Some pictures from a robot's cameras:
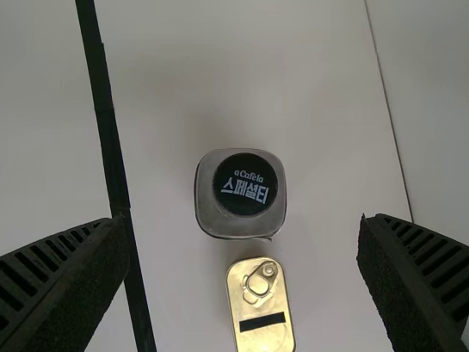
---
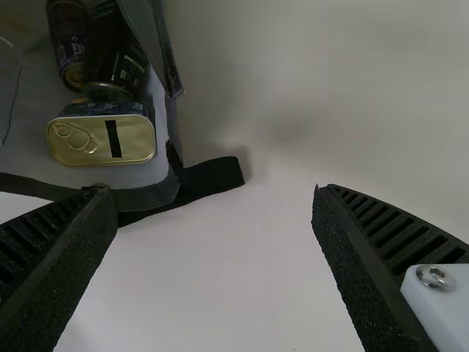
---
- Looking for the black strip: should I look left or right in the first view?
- Left
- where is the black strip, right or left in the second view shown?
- Left
